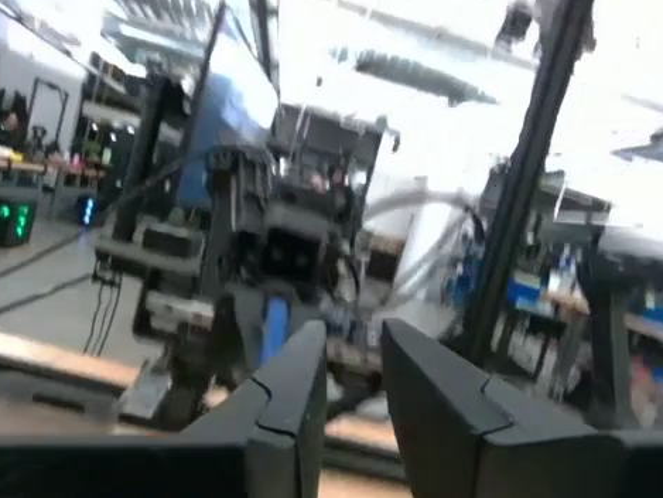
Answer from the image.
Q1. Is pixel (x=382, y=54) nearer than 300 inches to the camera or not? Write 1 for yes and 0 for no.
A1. 1

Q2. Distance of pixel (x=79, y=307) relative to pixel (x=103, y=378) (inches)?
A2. 112.0 inches.

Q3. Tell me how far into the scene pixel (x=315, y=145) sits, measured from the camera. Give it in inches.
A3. 200.9 inches.

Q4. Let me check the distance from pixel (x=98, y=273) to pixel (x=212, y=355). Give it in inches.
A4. 34.5 inches.

